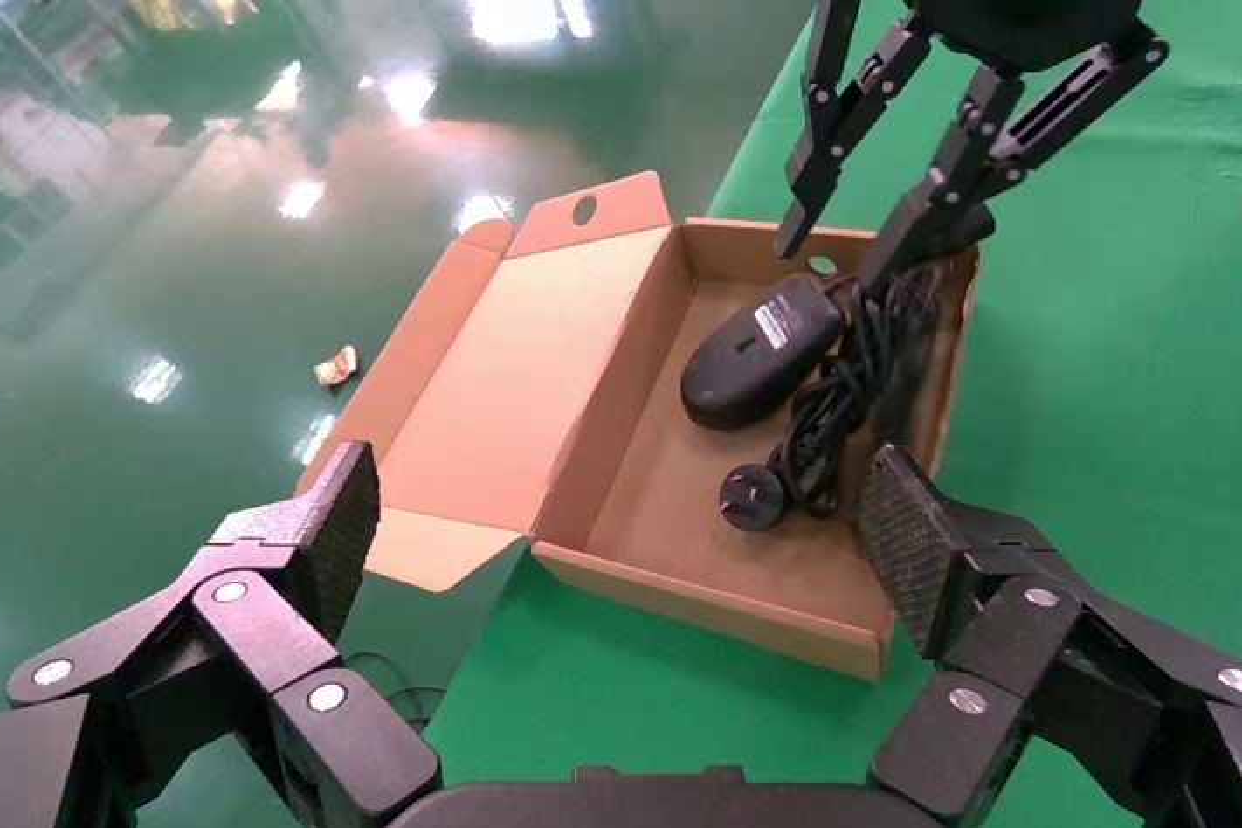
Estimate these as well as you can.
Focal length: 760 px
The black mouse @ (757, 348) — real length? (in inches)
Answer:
4 in
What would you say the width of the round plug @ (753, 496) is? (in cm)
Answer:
4 cm
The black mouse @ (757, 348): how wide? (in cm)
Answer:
5 cm
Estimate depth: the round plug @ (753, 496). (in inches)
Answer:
16 in
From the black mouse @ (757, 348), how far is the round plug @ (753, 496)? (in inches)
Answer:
3 in
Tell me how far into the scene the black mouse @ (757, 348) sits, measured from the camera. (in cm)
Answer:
42 cm
